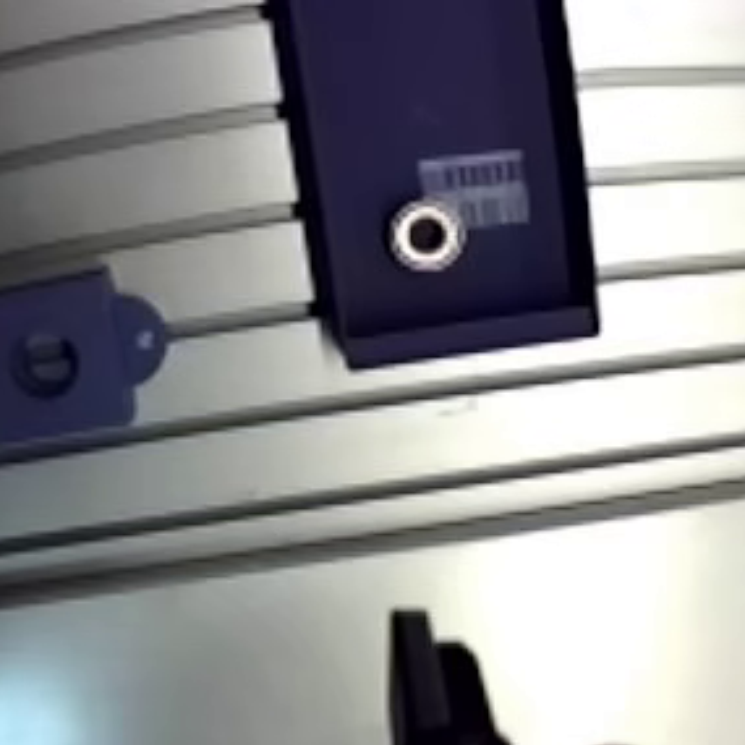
check: width of the metal bearing < 16 mm? Reply YES or NO.
NO
Depth reading at the white barcode label in millimetres? Number only.
459
how far away is the metal bearing near <427, 233> from the white barcode label near <474, 181>
[millimetres] Number only.
35
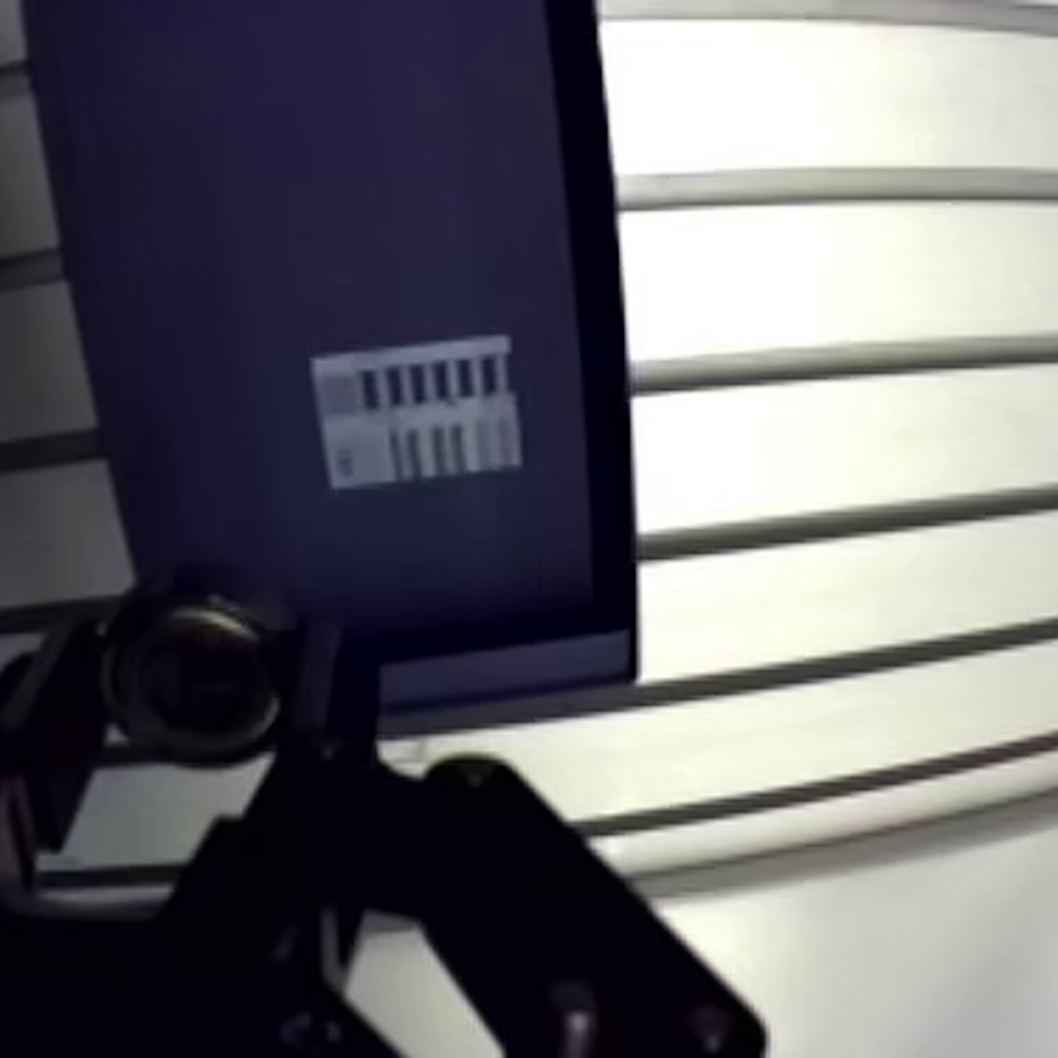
check: width of the white barcode label < 60 mm? Reply YES or NO.
YES
Depth reading at the white barcode label in millimetres? Number only.
274
